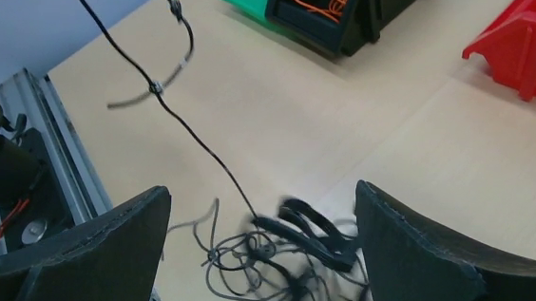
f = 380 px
**Question:** The red bin @ (529, 46) sits toward which compass direction, west or east, if this photo was taken with the camera level and looking north?
a. west
b. east
**Answer:** b.

**Question:** If this photo were flipped top to bottom, which half would the part of the red bin @ (529, 46) appear in, left or right?
a. right
b. left
**Answer:** a.

